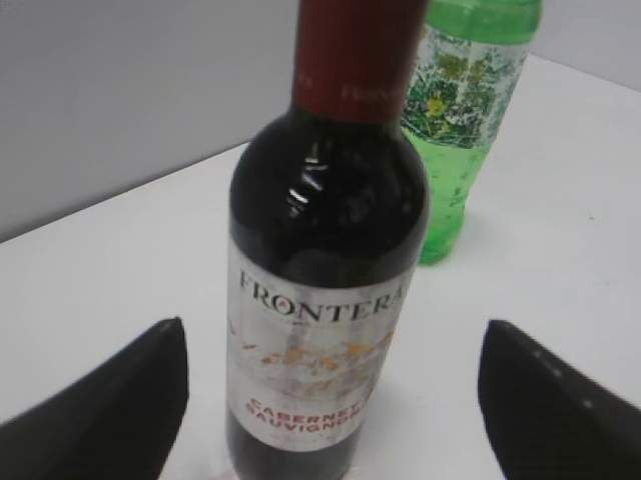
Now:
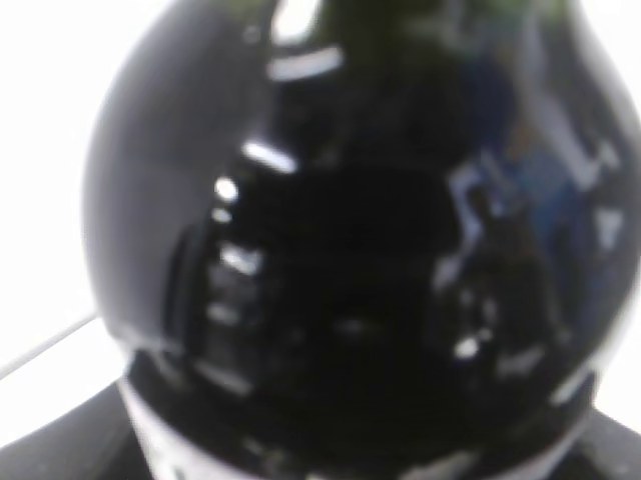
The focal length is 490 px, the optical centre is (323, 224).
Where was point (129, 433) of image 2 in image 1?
on the gripper
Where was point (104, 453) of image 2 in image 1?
on the gripper
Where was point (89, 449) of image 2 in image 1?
on the gripper
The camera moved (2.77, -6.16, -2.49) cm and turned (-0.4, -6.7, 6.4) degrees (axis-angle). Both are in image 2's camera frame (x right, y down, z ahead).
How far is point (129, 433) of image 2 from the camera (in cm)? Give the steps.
In image 1: it moves with the camera, so can't triangulate
Estimated depth ≈ 7.3 cm
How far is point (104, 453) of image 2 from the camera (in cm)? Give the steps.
In image 1: it moves with the camera, so can't triangulate
Estimated depth ≈ 6.6 cm
